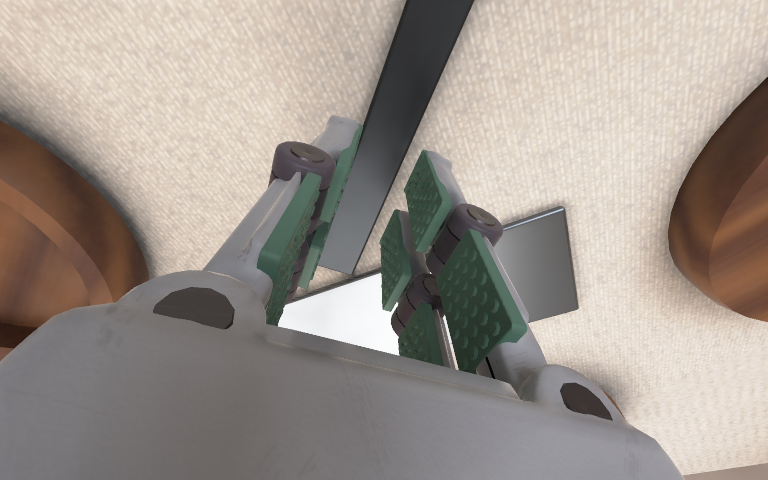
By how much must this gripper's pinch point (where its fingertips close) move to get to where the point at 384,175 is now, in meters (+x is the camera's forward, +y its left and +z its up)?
(0.037, -0.005, 0.021)

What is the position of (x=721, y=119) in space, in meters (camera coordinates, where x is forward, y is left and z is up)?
(0.158, -0.165, 0.059)

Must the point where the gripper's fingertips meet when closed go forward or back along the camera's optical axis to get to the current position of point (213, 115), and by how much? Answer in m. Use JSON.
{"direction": "forward", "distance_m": 0.028}

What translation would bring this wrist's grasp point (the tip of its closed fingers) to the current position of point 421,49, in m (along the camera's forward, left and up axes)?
(0.006, -0.021, 0.067)

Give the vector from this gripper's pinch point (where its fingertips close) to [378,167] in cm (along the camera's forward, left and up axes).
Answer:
(3.5, -0.2, 2.4)

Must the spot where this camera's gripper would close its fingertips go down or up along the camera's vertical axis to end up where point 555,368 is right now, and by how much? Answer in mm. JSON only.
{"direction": "down", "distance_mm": 34}

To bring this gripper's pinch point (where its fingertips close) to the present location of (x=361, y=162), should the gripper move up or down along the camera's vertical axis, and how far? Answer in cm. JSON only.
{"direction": "up", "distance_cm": 2.7}

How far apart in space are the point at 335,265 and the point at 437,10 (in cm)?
13.8

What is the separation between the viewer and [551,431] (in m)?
0.040

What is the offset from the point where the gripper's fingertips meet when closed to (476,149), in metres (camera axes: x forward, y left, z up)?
(0.038, -0.053, 0.034)

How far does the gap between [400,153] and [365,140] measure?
0.018 m

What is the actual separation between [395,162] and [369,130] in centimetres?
2.0

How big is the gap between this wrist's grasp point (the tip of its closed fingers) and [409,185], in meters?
0.020

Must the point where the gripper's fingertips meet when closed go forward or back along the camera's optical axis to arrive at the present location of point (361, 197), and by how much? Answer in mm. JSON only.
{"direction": "forward", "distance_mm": 44}

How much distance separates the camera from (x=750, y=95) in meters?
0.151

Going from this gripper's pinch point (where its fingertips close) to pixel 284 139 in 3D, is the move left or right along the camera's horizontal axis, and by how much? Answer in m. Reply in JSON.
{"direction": "left", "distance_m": 0.045}

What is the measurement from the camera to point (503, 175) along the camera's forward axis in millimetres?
174

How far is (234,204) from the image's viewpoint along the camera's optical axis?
184 millimetres

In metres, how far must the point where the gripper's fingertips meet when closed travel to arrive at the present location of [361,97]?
0.060

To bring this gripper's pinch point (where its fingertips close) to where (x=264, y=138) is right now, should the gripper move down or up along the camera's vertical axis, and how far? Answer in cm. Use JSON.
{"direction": "up", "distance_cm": 3.9}
